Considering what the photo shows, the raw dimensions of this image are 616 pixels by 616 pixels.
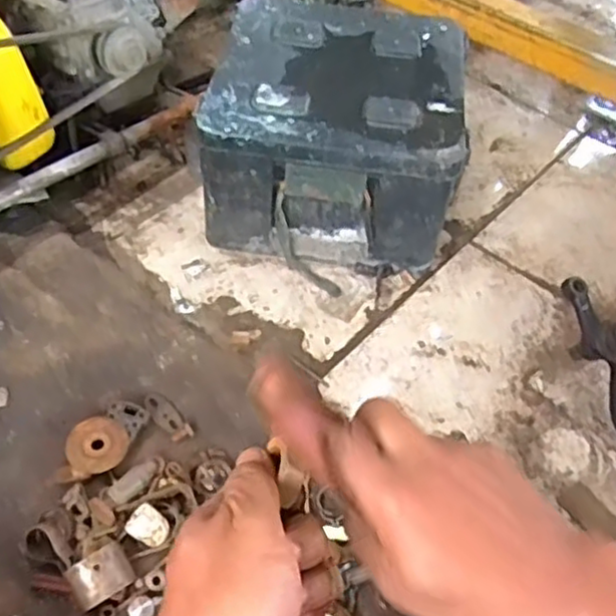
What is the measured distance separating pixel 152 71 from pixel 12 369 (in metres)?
0.50

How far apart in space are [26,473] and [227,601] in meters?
0.66

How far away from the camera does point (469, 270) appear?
1.07m

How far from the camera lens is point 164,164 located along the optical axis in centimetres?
116.6

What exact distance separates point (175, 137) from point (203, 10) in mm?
431

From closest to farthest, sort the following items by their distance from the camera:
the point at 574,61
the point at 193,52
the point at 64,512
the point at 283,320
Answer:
the point at 64,512
the point at 283,320
the point at 574,61
the point at 193,52

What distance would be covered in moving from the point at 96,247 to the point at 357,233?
15.29 inches

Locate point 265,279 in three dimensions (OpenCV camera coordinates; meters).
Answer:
(-0.063, -0.043, 1.038)

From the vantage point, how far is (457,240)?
1.11m

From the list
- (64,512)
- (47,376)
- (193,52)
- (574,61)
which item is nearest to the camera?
(64,512)

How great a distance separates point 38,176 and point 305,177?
14.74 inches

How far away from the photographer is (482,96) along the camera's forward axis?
51.37 inches

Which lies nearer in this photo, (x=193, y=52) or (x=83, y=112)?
(x=83, y=112)

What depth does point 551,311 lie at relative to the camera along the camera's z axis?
102.8cm

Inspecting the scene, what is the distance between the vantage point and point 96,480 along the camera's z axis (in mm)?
811

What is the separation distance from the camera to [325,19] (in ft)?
3.46

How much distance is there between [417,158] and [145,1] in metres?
0.48

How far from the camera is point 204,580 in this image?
0.26m

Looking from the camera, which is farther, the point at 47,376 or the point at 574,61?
the point at 574,61

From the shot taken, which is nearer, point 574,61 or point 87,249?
point 87,249

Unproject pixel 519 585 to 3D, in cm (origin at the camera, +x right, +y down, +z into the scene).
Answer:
(8.8, 11.5, 29.2)

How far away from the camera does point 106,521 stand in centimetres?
75.6

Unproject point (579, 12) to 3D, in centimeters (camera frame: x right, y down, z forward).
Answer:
(59.9, -65.2, 154.1)
